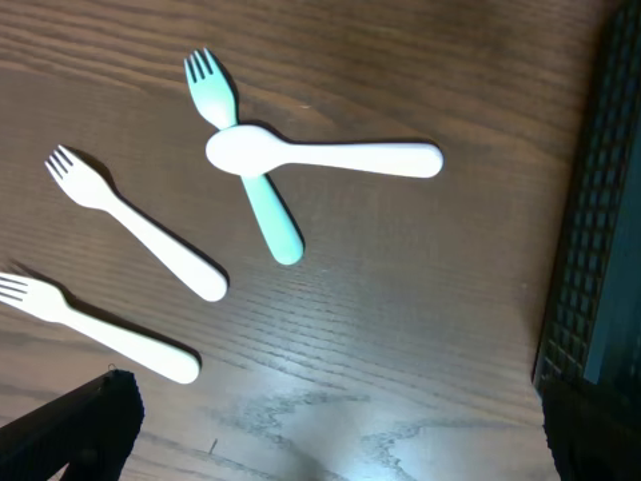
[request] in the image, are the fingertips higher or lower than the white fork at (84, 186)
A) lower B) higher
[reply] A) lower
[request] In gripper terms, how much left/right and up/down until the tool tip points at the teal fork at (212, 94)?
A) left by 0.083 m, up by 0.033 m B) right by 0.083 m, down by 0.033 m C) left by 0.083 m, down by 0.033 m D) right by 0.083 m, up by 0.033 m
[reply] A) left by 0.083 m, up by 0.033 m
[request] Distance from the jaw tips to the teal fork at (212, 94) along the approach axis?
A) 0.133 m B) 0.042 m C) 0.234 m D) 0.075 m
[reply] C) 0.234 m
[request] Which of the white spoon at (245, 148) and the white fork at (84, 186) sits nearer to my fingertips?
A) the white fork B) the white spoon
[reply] B) the white spoon
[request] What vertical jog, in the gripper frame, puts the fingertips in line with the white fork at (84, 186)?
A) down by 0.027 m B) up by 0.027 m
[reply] A) down by 0.027 m
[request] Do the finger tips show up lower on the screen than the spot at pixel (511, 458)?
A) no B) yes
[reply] A) no
